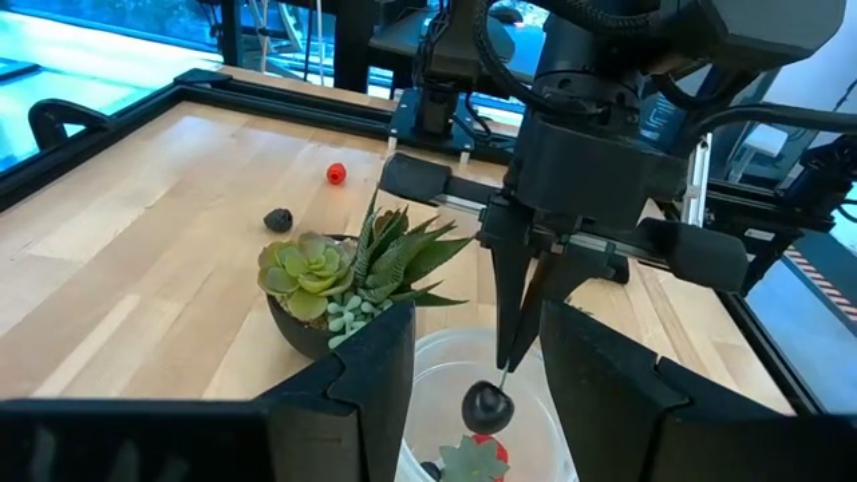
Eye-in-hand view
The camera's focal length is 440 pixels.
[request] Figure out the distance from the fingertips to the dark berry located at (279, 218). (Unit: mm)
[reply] 366
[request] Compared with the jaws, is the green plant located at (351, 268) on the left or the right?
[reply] left
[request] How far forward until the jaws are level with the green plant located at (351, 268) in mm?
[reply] 174
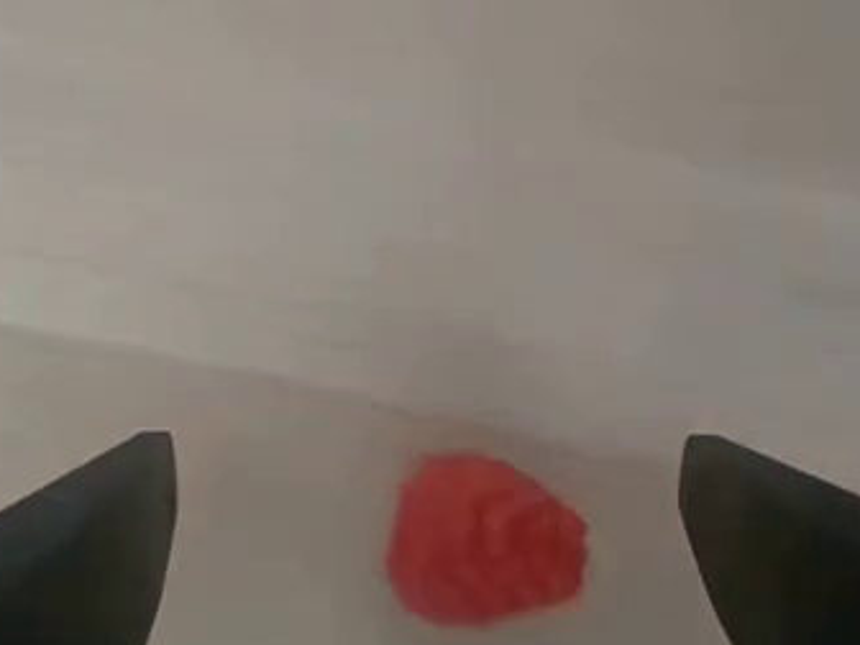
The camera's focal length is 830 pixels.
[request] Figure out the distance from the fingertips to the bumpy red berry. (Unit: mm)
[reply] 22
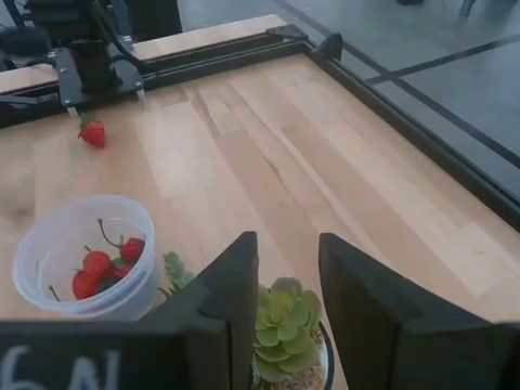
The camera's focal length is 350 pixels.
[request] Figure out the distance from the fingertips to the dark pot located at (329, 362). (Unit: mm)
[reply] 165
